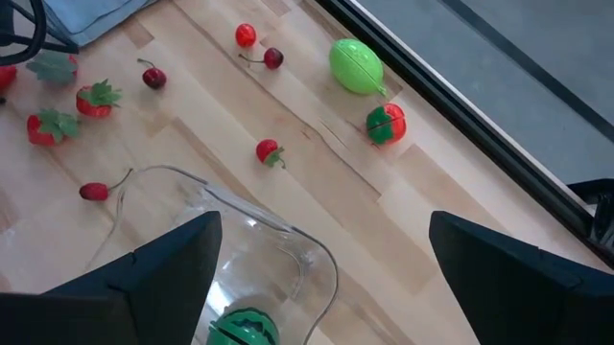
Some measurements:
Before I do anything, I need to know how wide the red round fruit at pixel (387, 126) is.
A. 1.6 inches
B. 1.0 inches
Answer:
A. 1.6 inches
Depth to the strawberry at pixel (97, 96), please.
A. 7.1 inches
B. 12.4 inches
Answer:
B. 12.4 inches
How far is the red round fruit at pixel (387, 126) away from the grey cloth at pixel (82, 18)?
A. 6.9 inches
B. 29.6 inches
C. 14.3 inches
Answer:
C. 14.3 inches
